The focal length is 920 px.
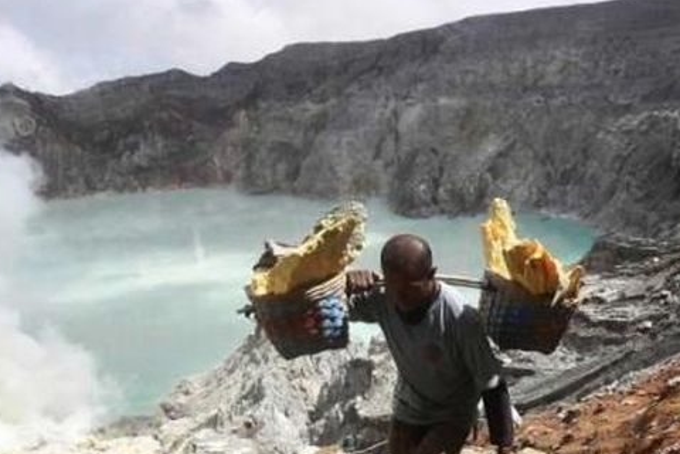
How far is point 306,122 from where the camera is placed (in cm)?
3916

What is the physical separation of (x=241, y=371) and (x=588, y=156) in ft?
57.6

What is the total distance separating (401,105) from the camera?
1418 inches

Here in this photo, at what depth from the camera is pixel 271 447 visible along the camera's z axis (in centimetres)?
1123

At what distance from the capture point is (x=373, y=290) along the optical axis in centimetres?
370

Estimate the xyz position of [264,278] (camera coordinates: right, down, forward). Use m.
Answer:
(-0.32, 0.22, 3.84)

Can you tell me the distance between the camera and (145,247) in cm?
3200

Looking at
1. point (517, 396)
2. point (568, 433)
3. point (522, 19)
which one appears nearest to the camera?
point (568, 433)

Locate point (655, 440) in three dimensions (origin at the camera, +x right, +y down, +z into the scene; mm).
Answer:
(1641, 1109, 4738)

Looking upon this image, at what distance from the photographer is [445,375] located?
11.6 ft

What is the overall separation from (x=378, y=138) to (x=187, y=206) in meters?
8.67

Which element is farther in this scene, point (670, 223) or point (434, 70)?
point (434, 70)

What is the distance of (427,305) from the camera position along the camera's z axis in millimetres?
3457

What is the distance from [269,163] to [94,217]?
7.80 meters

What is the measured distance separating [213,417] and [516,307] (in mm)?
10520

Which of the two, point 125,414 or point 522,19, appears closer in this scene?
point 125,414

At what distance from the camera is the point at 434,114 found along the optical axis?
35.0m

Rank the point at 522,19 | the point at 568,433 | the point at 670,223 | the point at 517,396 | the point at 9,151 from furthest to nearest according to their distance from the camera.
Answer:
the point at 9,151 > the point at 522,19 > the point at 670,223 > the point at 517,396 > the point at 568,433

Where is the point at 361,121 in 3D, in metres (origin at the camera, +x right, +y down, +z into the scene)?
(0.88, -4.23, 37.15)

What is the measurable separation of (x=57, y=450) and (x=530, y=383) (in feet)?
27.0

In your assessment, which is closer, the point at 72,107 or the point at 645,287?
the point at 645,287

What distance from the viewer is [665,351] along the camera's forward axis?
29.7 ft

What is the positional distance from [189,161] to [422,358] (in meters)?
39.1
